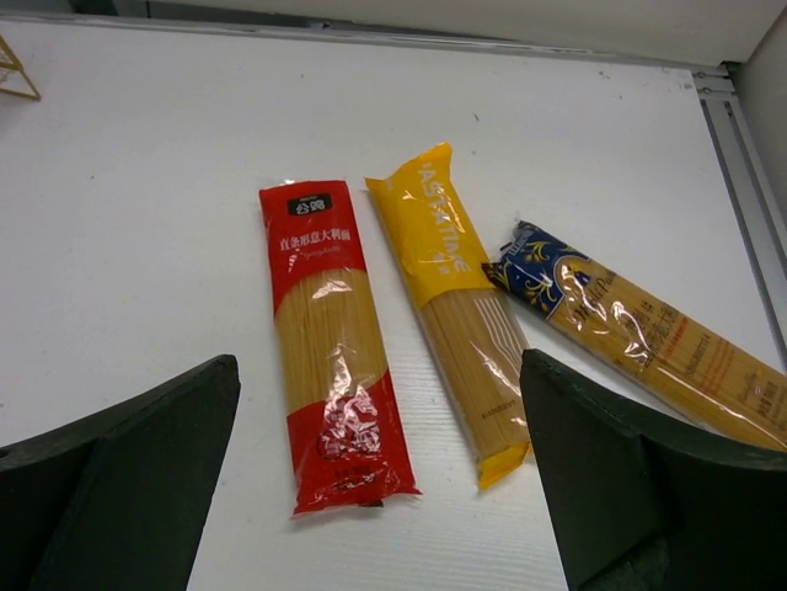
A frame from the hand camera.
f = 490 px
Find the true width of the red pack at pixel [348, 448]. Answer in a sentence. The real width of the red pack at pixel [348, 448] is roughly 7.8 cm.
